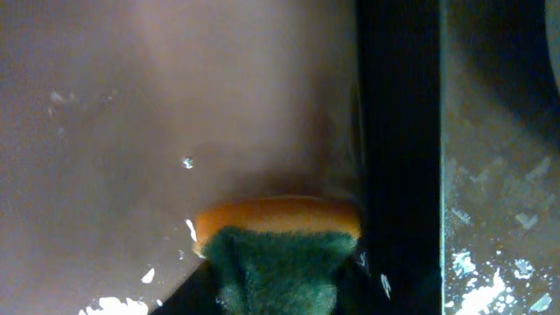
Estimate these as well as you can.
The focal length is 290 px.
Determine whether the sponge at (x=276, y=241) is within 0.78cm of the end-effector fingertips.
no
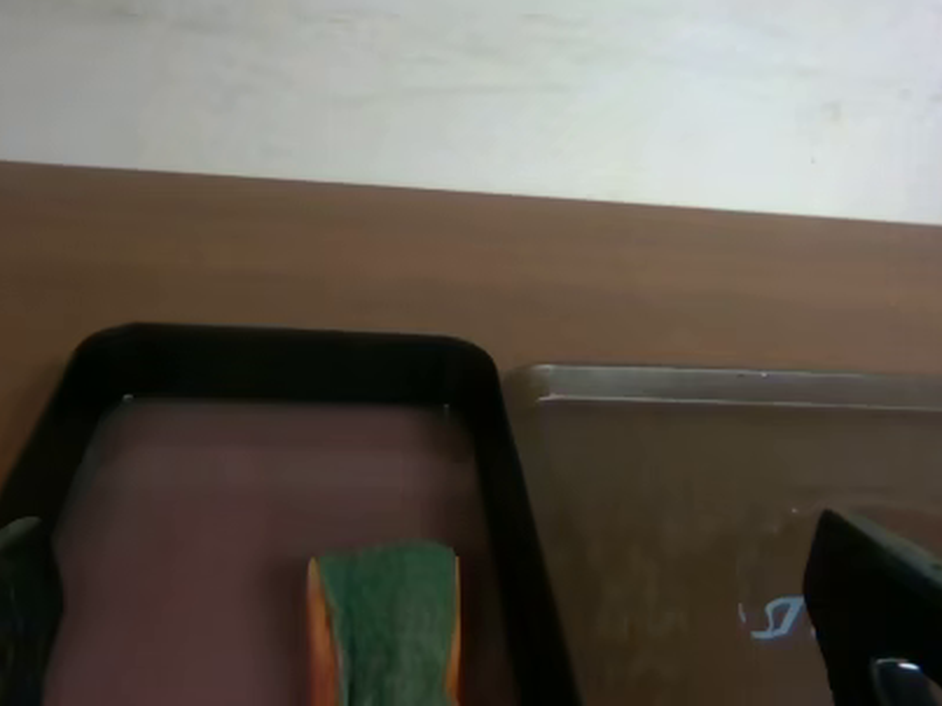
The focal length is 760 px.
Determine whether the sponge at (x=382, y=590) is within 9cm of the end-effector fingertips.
no
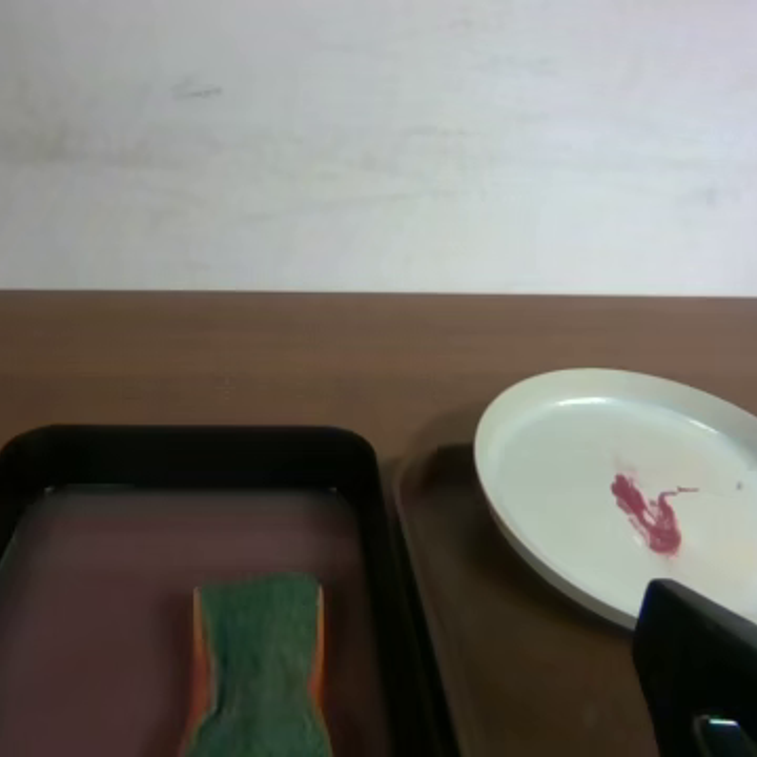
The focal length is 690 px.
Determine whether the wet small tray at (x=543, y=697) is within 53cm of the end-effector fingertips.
yes
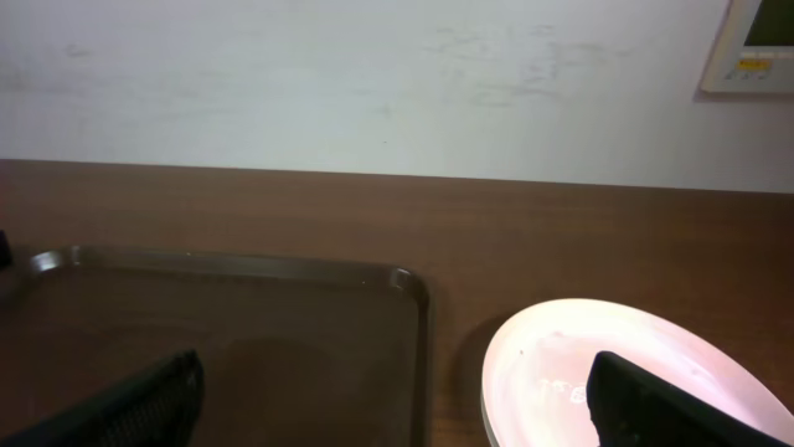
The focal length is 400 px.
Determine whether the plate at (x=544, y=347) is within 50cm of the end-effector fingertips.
yes
